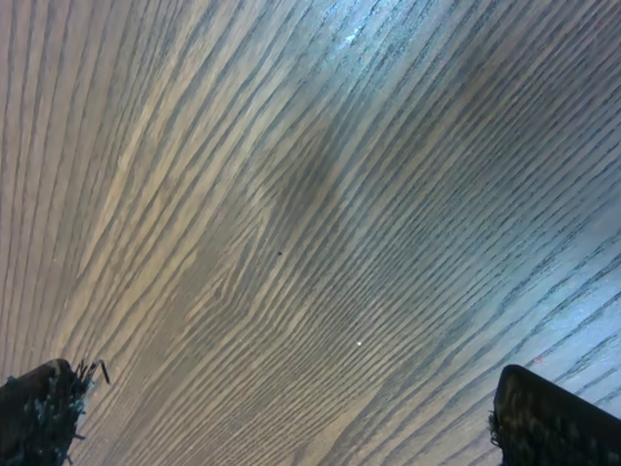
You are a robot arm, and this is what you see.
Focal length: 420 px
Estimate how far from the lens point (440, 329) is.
Close to 18.2 cm.

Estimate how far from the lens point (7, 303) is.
Close to 27.5 cm.

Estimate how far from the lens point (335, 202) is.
Close to 17.2 cm.

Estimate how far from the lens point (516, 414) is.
Close to 9.0 cm.

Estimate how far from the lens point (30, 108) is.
Close to 20.0 cm.

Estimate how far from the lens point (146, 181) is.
Close to 19.7 cm.

